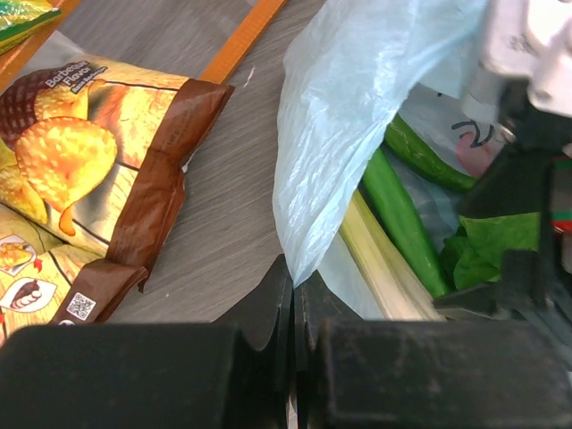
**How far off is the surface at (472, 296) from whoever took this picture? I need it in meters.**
Around 0.195 m.

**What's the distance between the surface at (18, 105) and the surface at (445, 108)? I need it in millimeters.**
Close to 347 mm.

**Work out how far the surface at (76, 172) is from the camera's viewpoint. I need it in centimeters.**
The depth is 28.0 cm.

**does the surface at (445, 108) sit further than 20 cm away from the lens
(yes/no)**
Yes

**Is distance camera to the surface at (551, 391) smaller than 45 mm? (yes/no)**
Yes

